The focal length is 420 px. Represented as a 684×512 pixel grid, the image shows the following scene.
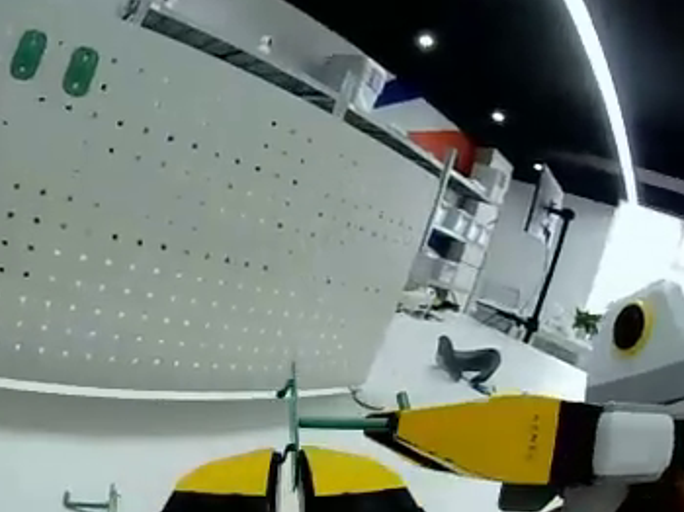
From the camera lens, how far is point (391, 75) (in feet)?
12.836

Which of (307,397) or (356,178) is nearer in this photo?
(356,178)

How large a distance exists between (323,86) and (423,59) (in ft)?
5.341

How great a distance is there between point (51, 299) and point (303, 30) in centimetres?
334.8

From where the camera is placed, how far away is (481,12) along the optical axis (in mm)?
2780

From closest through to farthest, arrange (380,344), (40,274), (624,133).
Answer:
(40,274) → (380,344) → (624,133)

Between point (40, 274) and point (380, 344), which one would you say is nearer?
point (40, 274)

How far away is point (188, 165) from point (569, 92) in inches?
166.21

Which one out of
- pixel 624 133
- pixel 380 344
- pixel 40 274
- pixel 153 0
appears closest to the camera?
pixel 40 274

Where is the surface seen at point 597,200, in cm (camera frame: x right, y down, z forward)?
(372.8, -78.0, 512.7)

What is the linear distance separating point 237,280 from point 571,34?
11.322ft

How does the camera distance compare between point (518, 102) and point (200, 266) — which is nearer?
point (200, 266)

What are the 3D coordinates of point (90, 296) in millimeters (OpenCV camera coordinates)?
(-238, 39, 340)

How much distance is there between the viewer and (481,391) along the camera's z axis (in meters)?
0.891

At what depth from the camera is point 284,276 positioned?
1.612ft

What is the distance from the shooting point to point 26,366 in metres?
0.309

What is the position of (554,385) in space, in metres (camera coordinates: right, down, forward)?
(0.697, 0.409, 1.164)

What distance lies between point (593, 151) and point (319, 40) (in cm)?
363.7

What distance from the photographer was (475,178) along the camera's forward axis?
5058mm

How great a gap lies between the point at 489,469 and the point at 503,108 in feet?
15.969

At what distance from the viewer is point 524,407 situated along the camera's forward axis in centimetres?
10.4

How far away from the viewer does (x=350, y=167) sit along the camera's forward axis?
51.0cm

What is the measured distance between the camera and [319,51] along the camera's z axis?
3223mm
